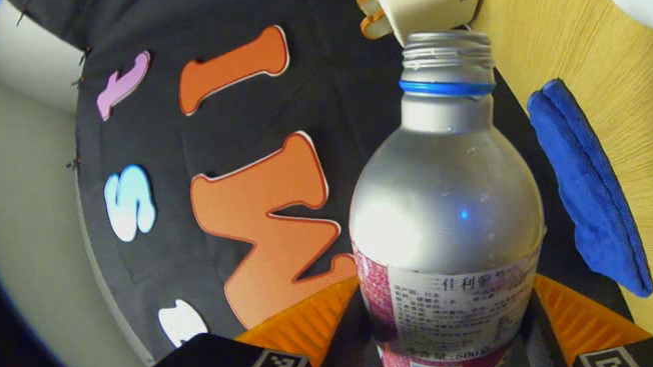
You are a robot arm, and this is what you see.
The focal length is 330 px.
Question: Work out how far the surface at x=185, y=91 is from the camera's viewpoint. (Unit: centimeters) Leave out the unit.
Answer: 65.0

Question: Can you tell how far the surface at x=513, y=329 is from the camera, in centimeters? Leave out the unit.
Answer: 9.1

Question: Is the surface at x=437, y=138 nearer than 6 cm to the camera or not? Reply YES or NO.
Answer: NO

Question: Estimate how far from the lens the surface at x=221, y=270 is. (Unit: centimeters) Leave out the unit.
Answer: 53.9

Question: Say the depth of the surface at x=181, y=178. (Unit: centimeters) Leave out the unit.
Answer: 61.1

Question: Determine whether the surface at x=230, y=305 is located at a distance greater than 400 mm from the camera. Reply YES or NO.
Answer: YES

